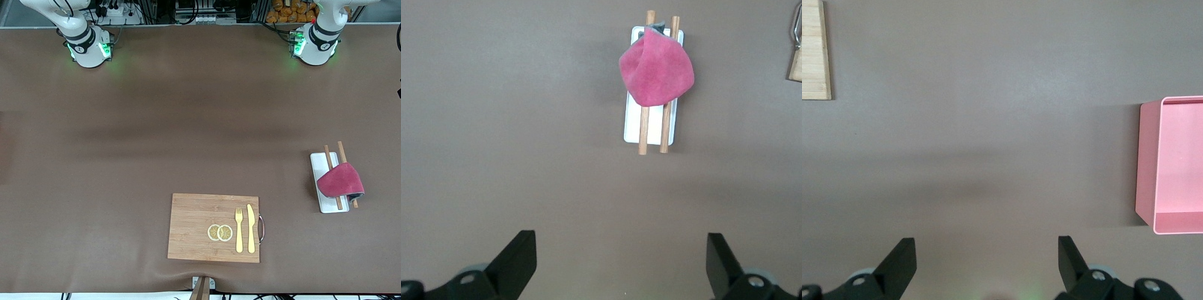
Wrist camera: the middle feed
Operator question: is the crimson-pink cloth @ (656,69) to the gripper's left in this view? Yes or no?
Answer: No.
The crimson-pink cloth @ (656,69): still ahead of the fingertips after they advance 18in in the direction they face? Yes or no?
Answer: No.
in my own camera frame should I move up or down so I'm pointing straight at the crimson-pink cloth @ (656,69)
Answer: Up.
